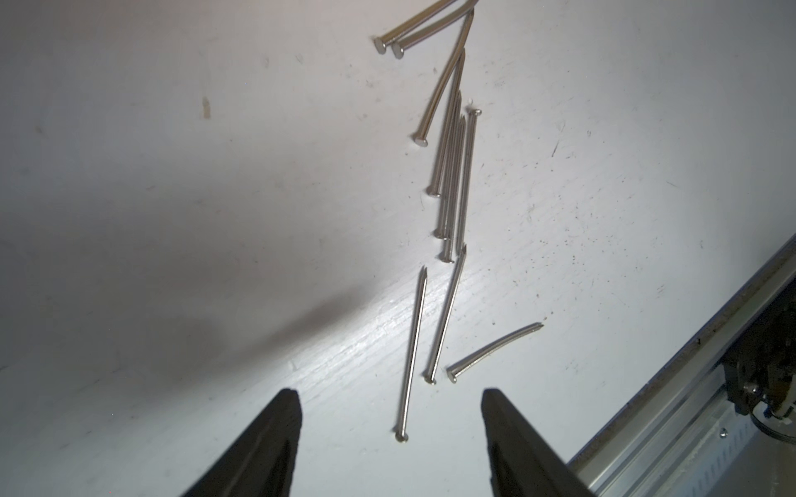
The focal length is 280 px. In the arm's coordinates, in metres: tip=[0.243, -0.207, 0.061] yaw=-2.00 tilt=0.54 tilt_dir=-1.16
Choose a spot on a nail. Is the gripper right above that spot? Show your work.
Nail: at (457, 368)
Spot straight below the gripper: (357, 341)
Gap right in the image: about 0.060 m
Gap up in the image: about -0.024 m
Image right, in the arm's axes = (cos(yaw), sin(yaw)) = (cos(-2.00), sin(-2.00)) = (-0.416, -0.909)
Image up, in the arm's axes = (-sin(yaw), cos(yaw)) = (0.909, -0.416)
Move = gap right * image right + gap up * image up = 0.060 * (-0.416, -0.909) + (-0.024) * (0.909, -0.416) = (-0.047, -0.045) m
Target = tip + move = (0.243, -0.207) + (-0.047, -0.045) = (0.196, -0.252) m
Distance to move = sqrt((-0.047)^2 + (-0.045)^2) = 0.065 m
Lined up (within 0.02 m)? 0.065 >= 0.02, so no
